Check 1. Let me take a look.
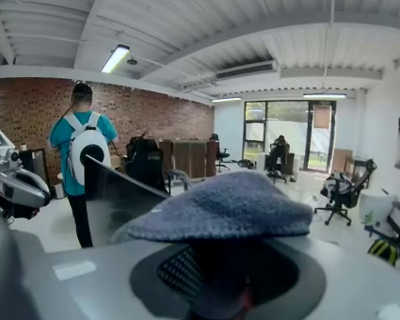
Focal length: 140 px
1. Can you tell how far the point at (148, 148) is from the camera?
2.03 metres.
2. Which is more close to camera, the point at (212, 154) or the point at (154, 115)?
The point at (212, 154).
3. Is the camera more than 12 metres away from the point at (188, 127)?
No.
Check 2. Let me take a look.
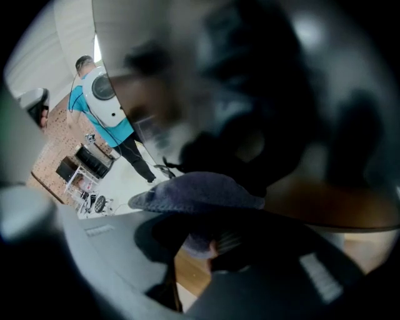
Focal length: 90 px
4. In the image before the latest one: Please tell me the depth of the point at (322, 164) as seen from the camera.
3.59 metres.
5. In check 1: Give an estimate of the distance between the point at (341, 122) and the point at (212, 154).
4.15 metres.
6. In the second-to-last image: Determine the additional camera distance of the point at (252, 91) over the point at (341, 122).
1.78 metres.
